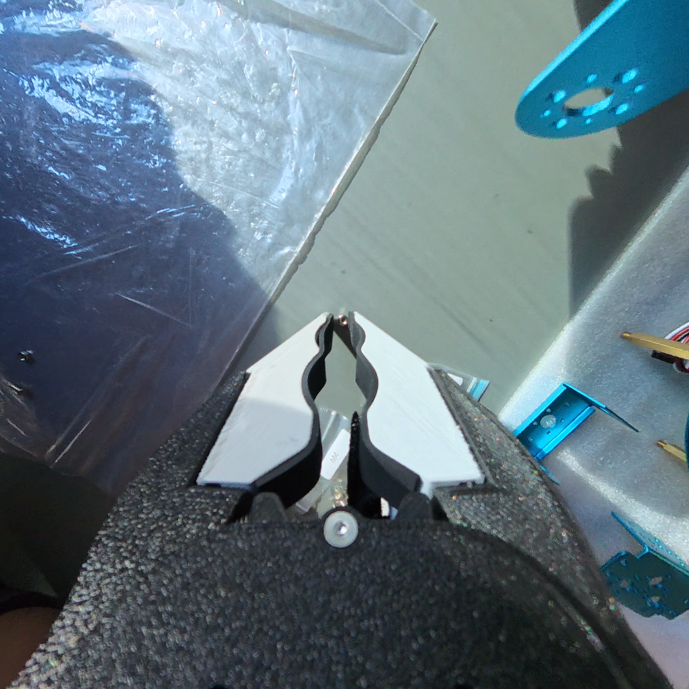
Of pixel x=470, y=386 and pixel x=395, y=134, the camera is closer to pixel x=395, y=134.
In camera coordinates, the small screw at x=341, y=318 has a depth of 6.1 inches.
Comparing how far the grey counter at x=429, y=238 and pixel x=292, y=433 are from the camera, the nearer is pixel x=292, y=433.
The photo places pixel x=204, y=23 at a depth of 4.9 inches.
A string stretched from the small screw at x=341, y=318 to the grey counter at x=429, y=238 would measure 2.3 inches.
